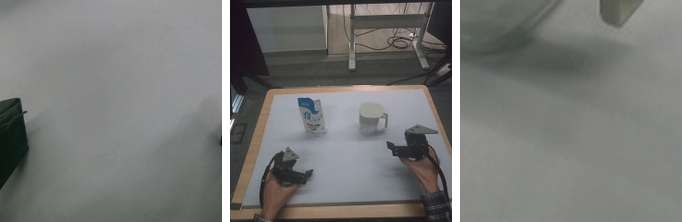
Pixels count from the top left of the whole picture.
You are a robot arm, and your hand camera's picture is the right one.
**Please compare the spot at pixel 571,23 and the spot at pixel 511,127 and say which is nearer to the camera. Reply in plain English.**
Of the two, the spot at pixel 571,23 and the spot at pixel 511,127, the one nearest the camera is the spot at pixel 511,127.

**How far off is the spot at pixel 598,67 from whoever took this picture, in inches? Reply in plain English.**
Relative to the camera, the spot at pixel 598,67 sits at a depth of 7.7 in.

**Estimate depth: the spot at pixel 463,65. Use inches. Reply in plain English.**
As far as I can tell, the spot at pixel 463,65 is 7.8 in from the camera.

